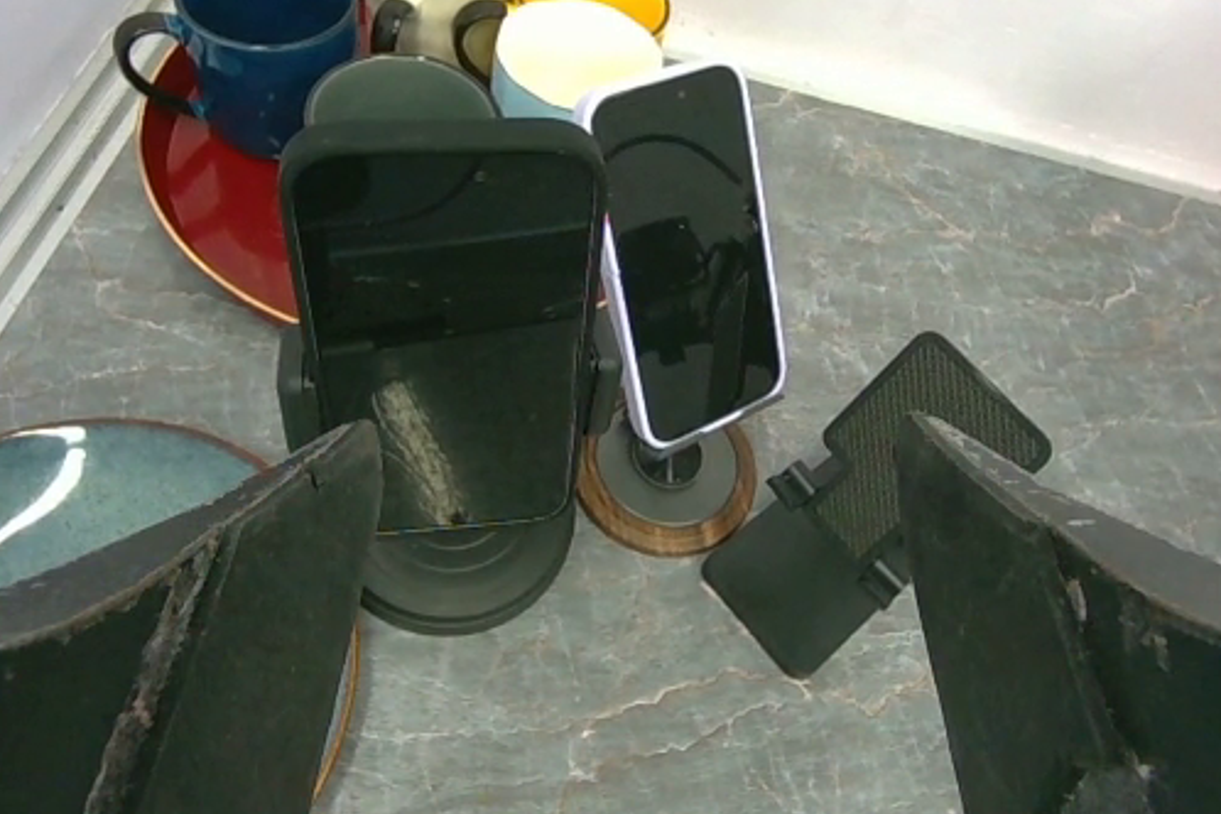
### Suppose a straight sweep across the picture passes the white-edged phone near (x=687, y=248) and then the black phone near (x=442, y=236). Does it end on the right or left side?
left

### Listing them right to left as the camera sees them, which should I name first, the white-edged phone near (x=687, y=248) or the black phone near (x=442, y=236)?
the white-edged phone

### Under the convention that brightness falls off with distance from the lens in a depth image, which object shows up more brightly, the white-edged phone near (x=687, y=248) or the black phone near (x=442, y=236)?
the black phone

